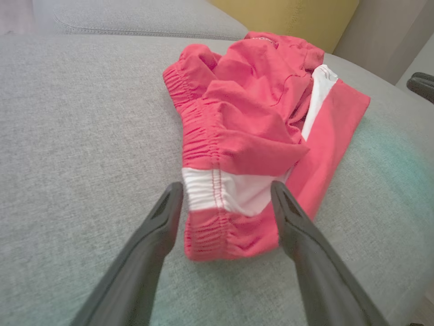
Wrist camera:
estimated depth of the yellow backrest seen at 289,14	65.3 centimetres
range to the point at 193,11	62.5 centimetres
distance from camera to the grey sofa cushion seen at 50,135	15.8 centimetres
farther one between the point at 61,103 and the point at 357,29	The point at 357,29
the point at 382,47 z distance from camera	71.4 centimetres
